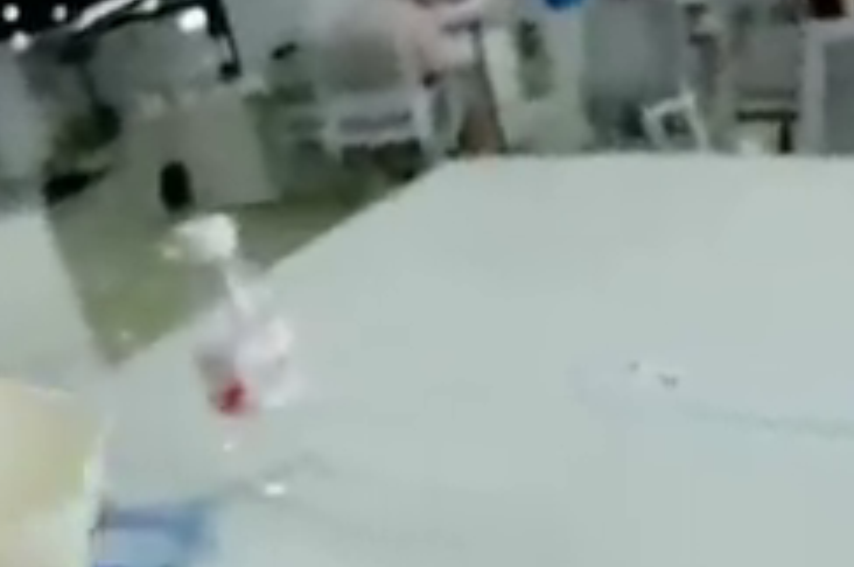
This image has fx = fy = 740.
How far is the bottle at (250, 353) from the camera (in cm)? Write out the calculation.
Real size ≈ 5.6 cm
Opposite edges: (198, 362), (295, 346)
Size in pixels = √((295 − 198)² + (362 − 346)²) = 98 px
Distance = focal length × real size ÷ size in pixels = 740 × 5.6 ÷ 98 = 42.3 cm
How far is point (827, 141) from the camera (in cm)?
111.8
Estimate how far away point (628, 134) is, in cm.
215.7
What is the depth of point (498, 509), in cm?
39.3
